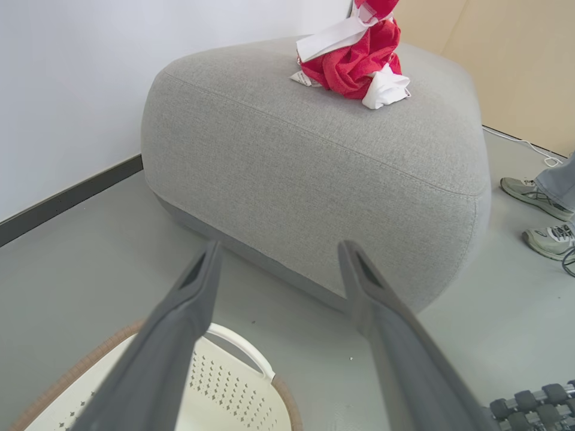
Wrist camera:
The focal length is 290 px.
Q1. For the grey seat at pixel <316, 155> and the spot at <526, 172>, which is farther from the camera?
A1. Of the grey seat at pixel <316, 155> and the spot at <526, 172>, the more remote from the camera is the spot at <526, 172>.

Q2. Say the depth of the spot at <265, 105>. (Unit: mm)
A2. Measured from the camera, the spot at <265, 105> is 379 millimetres away.

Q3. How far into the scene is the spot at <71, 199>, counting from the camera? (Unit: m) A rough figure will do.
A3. The spot at <71, 199> appears at a camera distance of 0.60 metres.

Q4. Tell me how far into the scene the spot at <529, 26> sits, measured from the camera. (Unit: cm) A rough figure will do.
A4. From the lens, the spot at <529, 26> is about 133 centimetres away.

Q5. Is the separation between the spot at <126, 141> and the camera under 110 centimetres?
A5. yes

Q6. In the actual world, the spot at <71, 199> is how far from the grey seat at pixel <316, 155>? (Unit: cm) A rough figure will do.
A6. The Euclidean distance from the spot at <71, 199> to the grey seat at pixel <316, 155> measures 55 centimetres.

